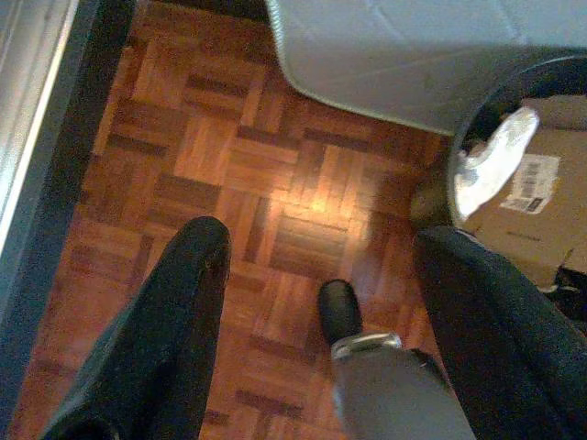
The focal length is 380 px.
Input: Estimate the camera's range to point x=39, y=191.
Options: 60.9 cm | 31.0 cm
Output: 60.9 cm
Input: Estimate the camera's range to point x=319, y=99.
Options: 112.5 cm | 66.1 cm | 191.4 cm
Output: 66.1 cm
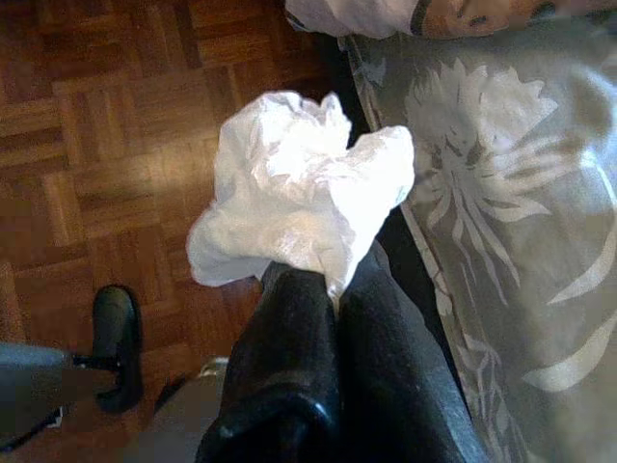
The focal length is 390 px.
Input: Estimate the camera's range to point x=277, y=128.
Options: 7.5 cm | 11.4 cm
Output: 11.4 cm
Input: Estimate the camera's range to point x=469, y=157.
Options: 31.0 cm | 19.6 cm
Output: 31.0 cm
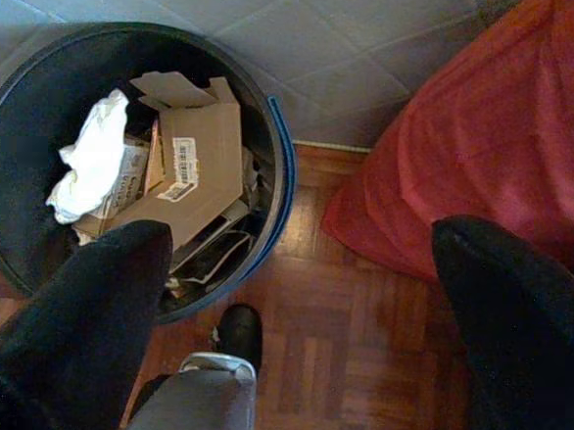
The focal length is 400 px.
Input: Estimate the camera's range to point x=435, y=28.
Options: 34.8 cm | 7.7 cm | 3.6 cm | 16.3 cm
Output: 34.8 cm
Input: Estimate the camera's range to point x=336, y=46.
Options: 39.0 cm | 27.5 cm | 55.2 cm
Output: 39.0 cm
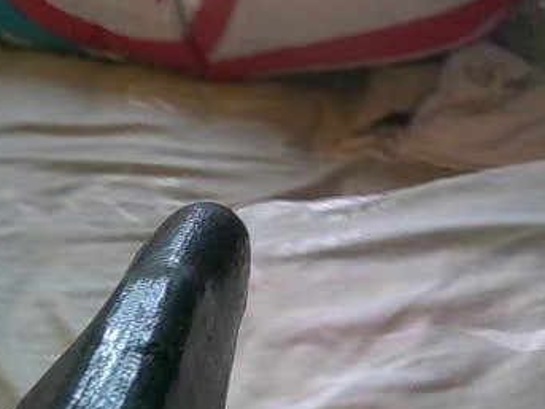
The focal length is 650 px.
Input: Estimate the camera's range to point x=372, y=110.
Options: 77.2 cm | 126.9 cm
Output: 77.2 cm
Input: Estimate the camera's range to point x=450, y=21.
Options: 66.3 cm | 109.8 cm
Output: 66.3 cm
